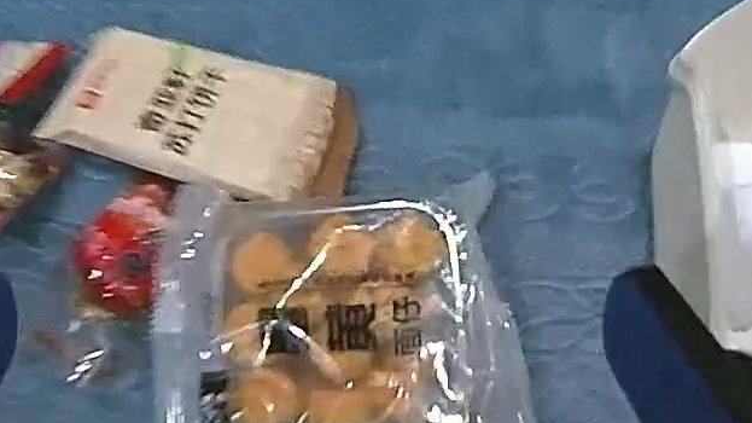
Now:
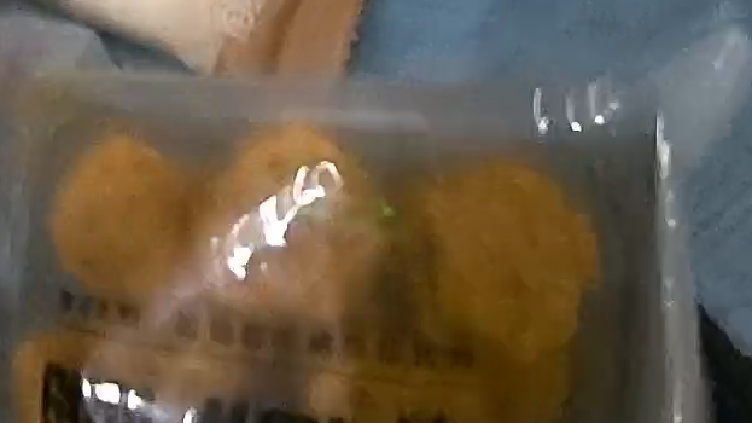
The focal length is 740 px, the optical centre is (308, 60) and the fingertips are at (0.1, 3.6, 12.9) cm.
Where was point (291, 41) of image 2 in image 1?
[320, 187]
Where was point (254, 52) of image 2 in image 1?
[305, 192]
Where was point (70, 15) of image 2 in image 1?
[220, 187]
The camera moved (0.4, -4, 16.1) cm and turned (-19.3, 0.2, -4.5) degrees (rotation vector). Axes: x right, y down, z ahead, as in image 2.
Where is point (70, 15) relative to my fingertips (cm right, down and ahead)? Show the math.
Same point in image 1: (220, 187)
Lens distortion: small
Without the rotation = (220, 187) rotated by (19.3, -0.2, 4.5) degrees = (217, -72)
Parallax in x = 217 - 70 = 147 px
Pixels from centre = 217 - 308 = -91 px
Depth = (focal length * move right - pixels from centre * move ahead) / parallax = (740 * 0.4 - (-91) * 16.1) / 147 = (296 - (-1465.1)) / 147 = 1761.1 / 147 = 12.0 cm
Right of the camera ~ -4.0 cm
Down from the camera ~ -0.8 cm
Offset = (right, down, depth) - fingertips = (-4.0, -0.8, 12.0) - (0.1, 3.6, 12.9) = (-4.1, -4.4, -0.9) cm
Between the fingers? no
